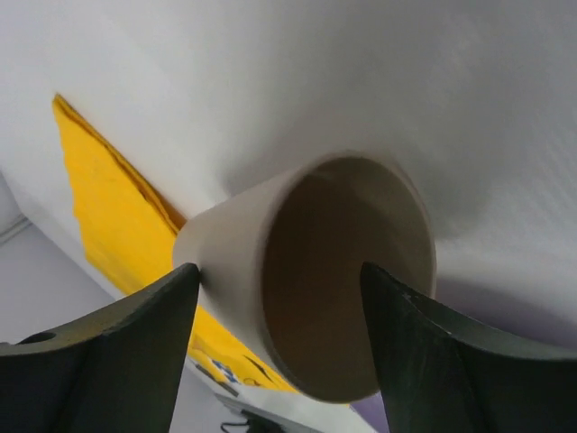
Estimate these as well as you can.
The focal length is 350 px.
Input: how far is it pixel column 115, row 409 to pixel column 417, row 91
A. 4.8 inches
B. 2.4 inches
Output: A
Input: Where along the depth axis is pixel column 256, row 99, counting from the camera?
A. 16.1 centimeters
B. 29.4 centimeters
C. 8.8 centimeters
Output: A
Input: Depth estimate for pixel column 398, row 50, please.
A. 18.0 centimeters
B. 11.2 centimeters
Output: B
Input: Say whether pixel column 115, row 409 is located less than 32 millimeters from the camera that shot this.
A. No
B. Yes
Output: A
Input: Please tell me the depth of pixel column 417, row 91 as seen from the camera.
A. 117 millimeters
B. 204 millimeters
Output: A
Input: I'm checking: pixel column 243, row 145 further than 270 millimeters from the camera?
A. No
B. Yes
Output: A
